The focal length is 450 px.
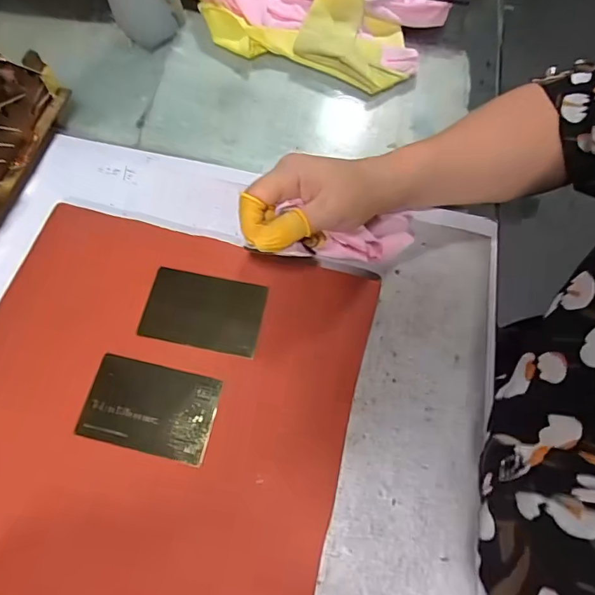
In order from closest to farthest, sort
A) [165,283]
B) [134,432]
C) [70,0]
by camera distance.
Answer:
[134,432], [165,283], [70,0]

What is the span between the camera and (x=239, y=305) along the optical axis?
331mm

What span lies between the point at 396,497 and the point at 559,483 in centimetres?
12.8

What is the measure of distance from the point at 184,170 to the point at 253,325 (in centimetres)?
15.3

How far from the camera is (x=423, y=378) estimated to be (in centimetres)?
32.5

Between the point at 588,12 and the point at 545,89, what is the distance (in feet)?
3.759

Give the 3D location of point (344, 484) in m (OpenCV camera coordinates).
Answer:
(0.029, 0.115, 0.305)

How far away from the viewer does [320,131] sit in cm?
39.7

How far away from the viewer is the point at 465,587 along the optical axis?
0.291 metres

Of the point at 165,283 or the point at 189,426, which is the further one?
the point at 165,283

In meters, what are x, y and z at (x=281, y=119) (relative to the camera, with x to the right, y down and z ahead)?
(-0.015, -0.169, 0.405)

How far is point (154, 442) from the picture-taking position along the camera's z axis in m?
0.303

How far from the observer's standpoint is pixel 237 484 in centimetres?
29.1

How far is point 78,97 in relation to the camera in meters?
0.407

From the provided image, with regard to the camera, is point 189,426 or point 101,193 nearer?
point 189,426

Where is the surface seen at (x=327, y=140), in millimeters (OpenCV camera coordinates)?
(26, -144, 393)

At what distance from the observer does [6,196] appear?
34.8 cm

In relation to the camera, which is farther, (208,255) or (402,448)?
(208,255)

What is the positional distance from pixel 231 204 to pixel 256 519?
22.2 cm

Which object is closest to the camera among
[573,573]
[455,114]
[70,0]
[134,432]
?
[573,573]

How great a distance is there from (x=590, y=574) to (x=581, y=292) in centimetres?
11.6

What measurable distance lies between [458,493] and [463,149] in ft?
0.770

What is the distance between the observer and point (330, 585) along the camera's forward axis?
11.44 inches
